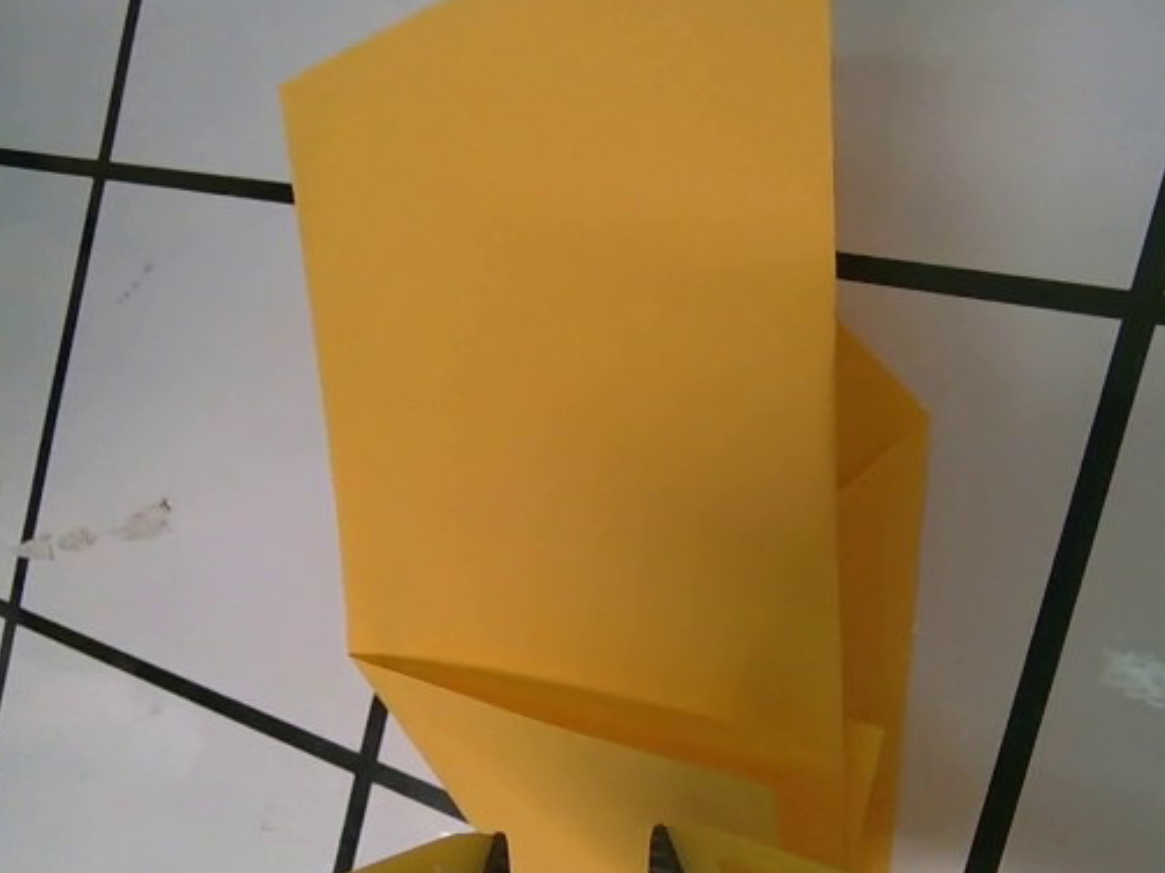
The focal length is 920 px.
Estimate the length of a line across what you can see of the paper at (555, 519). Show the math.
Real size: about 9.3 cm
Endpoints: (342, 545), (923, 475)
Size in the image = sqrt((923 - 342)^2 + (545 - 475)^2) = 585 px
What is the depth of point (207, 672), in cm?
18.2
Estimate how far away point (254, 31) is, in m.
0.182
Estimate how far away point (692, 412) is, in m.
0.111
